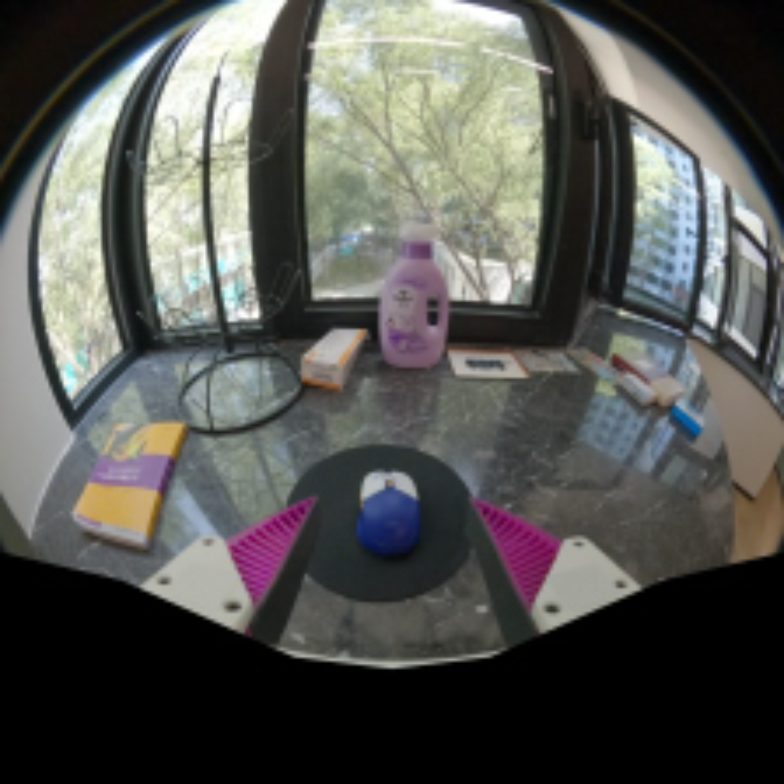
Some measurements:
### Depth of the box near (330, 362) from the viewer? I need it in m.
About 0.506 m

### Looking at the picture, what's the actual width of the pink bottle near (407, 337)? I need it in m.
About 0.114 m

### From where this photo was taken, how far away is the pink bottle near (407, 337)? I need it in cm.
About 55.8 cm

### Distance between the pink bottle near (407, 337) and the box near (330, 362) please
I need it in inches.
About 5.9 in

